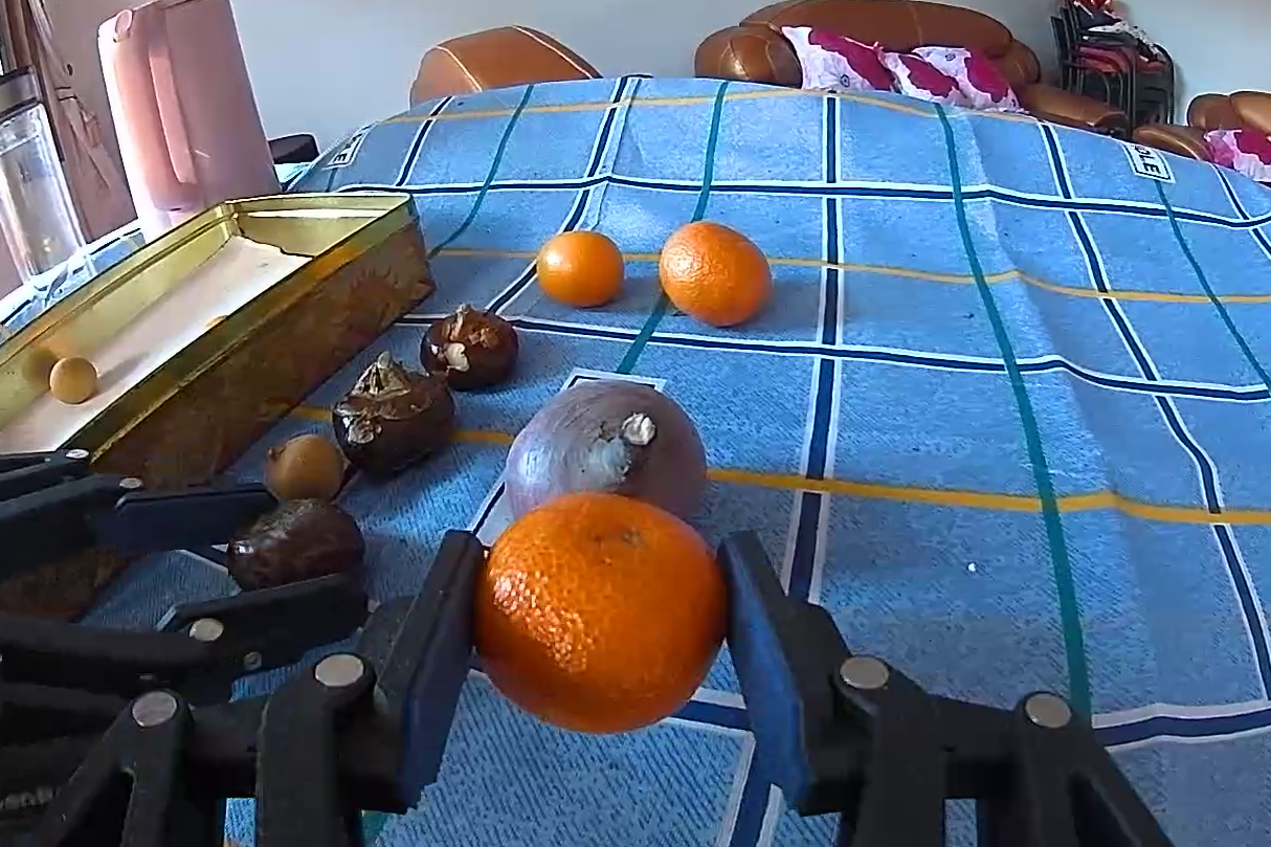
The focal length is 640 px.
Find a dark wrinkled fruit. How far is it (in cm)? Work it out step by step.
Location: (469, 348)
Endpoints: (432, 324), (510, 373)
Size in the image = sqrt((510 - 432)^2 + (373 - 324)^2) = 92 px
True size: about 3.7 cm
Depth = focal length * true size / size in the image = 640 * 3.7 / 92 = 25.7 cm
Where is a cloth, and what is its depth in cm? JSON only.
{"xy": [1021, 372], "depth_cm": 21.3}
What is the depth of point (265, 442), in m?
0.237
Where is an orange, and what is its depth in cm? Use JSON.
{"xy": [602, 599], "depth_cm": 9.4}
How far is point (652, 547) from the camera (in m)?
0.103
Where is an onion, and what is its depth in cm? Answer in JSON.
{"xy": [626, 438], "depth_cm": 13.1}
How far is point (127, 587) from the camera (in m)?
0.173
